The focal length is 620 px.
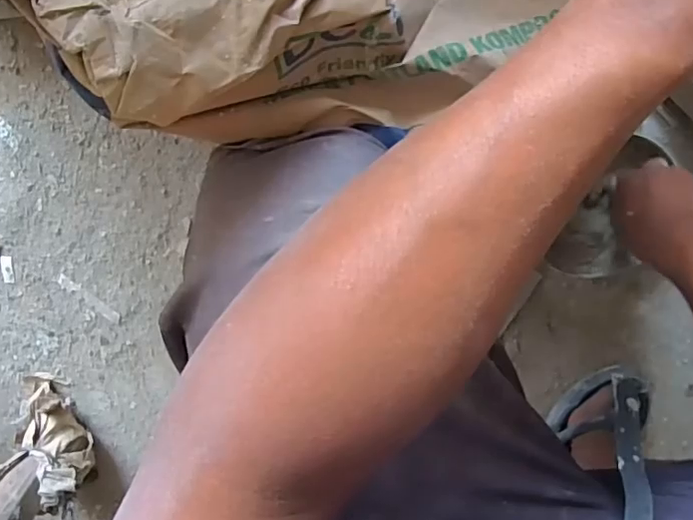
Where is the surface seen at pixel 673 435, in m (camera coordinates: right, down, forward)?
(0.425, 0.235, 0.705)

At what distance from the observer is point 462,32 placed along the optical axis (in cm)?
25.7

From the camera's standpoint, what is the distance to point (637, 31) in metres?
0.18

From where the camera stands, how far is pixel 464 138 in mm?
194

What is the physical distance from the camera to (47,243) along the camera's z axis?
0.73 metres

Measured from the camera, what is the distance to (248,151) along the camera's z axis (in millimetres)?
272

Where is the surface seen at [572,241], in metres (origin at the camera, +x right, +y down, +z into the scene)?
(0.241, -0.021, 0.628)

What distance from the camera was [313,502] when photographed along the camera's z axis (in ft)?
0.64

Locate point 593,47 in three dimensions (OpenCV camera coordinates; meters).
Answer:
(0.079, -0.073, 0.184)

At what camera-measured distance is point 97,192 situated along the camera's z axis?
70.5cm

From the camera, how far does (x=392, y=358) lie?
188mm

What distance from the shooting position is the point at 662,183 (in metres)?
0.44
